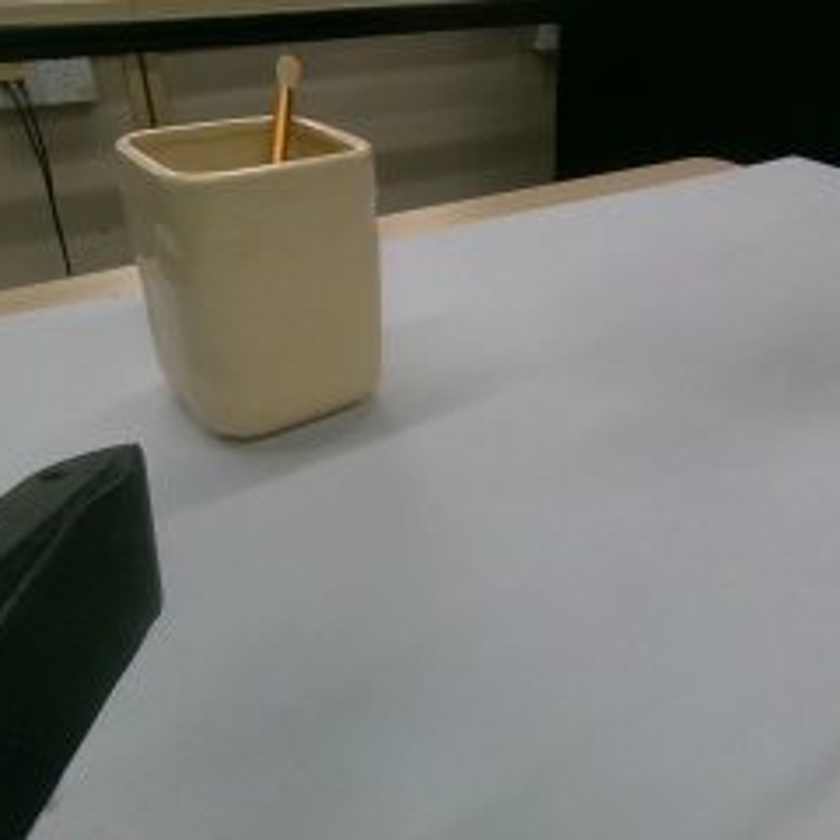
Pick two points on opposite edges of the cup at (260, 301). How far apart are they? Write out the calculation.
Physical span ≈ 13.6 cm
Edges: (240, 119), (275, 432)
Span in pixels = √((275 − 240)² + (432 − 119)²) = 315 px
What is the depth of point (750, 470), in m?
0.300
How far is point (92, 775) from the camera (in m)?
0.192
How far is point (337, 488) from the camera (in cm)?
29.0
